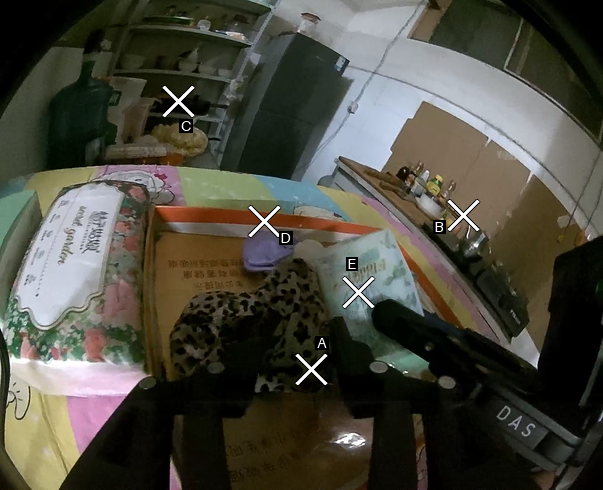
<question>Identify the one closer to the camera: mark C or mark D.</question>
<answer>mark D</answer>
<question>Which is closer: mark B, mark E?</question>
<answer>mark E</answer>
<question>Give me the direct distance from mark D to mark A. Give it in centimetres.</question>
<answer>15.1</answer>
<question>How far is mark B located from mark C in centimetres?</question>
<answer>211.7</answer>
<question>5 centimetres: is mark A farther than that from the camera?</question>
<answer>Yes.</answer>
